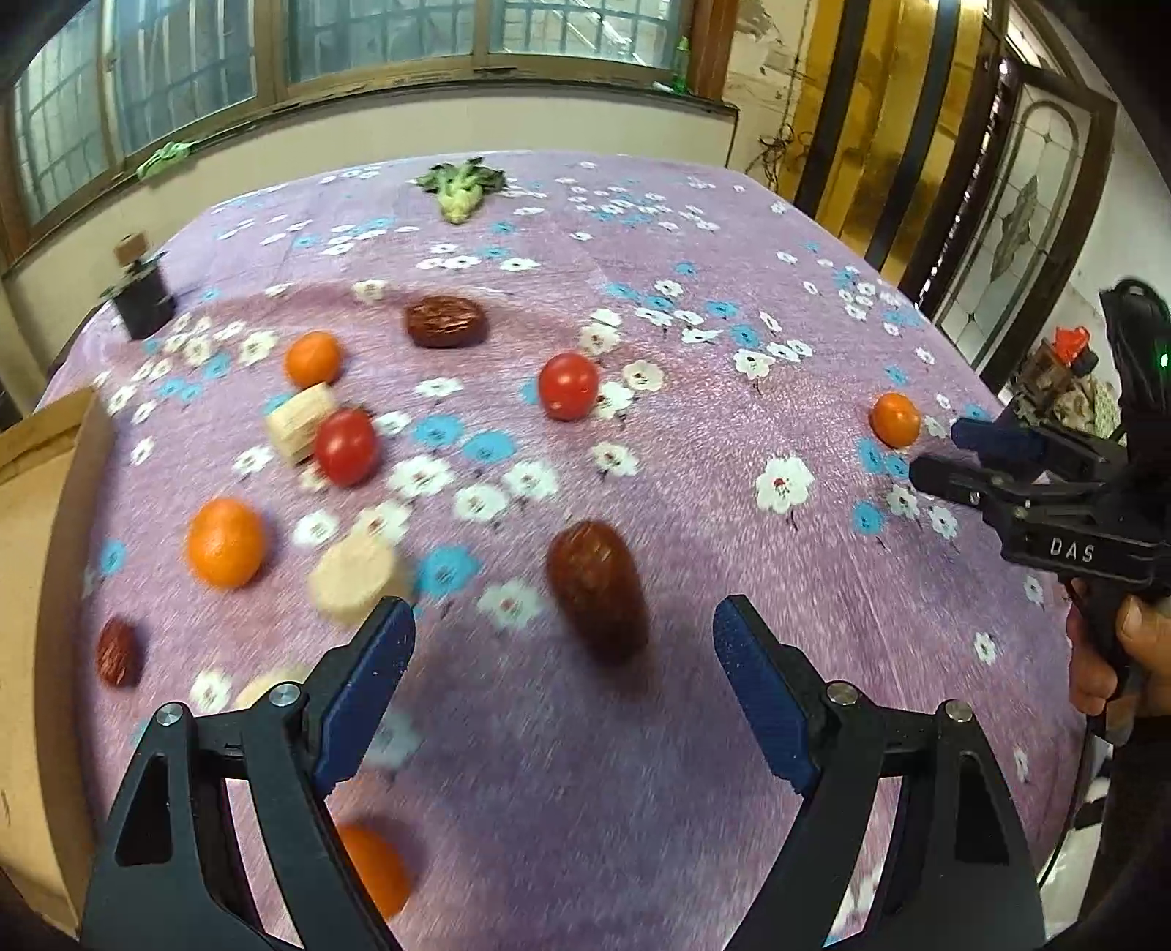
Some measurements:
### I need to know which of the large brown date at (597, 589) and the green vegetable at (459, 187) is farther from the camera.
The green vegetable is further.

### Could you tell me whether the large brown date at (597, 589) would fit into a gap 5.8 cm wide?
yep

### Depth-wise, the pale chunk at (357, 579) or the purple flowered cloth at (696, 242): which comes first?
Should be the pale chunk.

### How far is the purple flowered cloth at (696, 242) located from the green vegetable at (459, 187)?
About 231 mm, straight-line.

